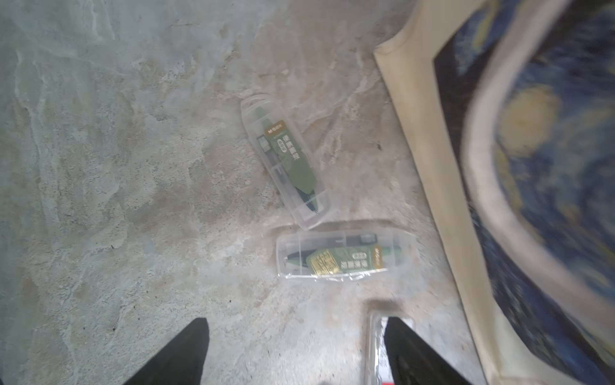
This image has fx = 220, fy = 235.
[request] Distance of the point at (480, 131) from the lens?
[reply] 10.0 centimeters
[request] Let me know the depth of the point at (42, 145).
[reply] 21.0 centimeters
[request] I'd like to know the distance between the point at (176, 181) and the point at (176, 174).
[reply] 0.7 centimeters
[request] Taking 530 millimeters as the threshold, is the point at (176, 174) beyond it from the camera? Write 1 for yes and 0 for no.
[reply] 0
